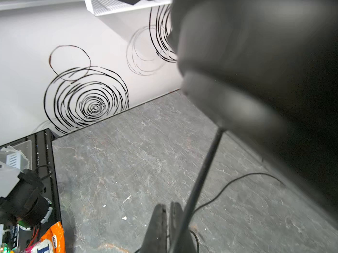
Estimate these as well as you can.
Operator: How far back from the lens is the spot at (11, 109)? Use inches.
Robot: 20.4 inches
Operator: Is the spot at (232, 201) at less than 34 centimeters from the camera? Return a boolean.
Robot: false
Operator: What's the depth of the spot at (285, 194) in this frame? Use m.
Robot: 0.452 meters
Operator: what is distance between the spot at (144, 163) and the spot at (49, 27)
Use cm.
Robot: 47.3 centimeters
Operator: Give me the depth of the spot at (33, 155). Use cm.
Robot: 53.3 centimeters
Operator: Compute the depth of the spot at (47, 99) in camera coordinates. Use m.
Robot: 0.559 meters
